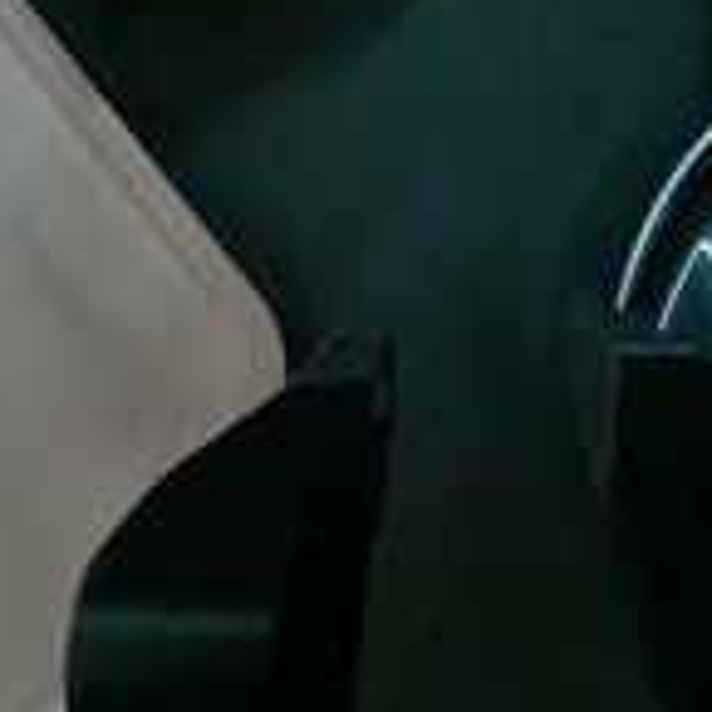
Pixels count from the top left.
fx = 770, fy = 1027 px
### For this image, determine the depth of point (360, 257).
7.7 in

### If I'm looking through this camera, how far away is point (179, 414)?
7.9 in

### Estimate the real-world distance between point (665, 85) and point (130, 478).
6.0 in

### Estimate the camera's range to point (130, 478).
8.0 in

